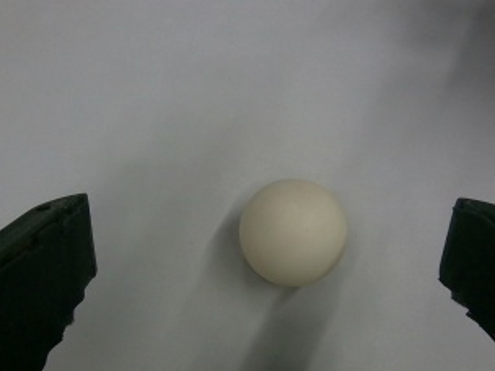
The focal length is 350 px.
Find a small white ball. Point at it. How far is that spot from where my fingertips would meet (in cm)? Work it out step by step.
Where the fingertips would meet: pixel (264, 218), depth ≈ 11.4 cm
Small white ball: pixel (292, 233), depth ≈ 11.9 cm
Ahead = object depth - fingertip depth = 11.9 - 11.4 = 0.5 cm
Right of the fingertips ≈ 1.0 cm
Down from the fingertips ≈ 0.5 cm
Total distance = sqrt(ahead^2 + right^2 + down^2) = sqrt(0.5^2 + 1.0^2 + 0.5^2) = 1.2 cm
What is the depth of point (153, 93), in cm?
18.5
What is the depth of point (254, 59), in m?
0.20
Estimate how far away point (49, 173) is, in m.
0.16
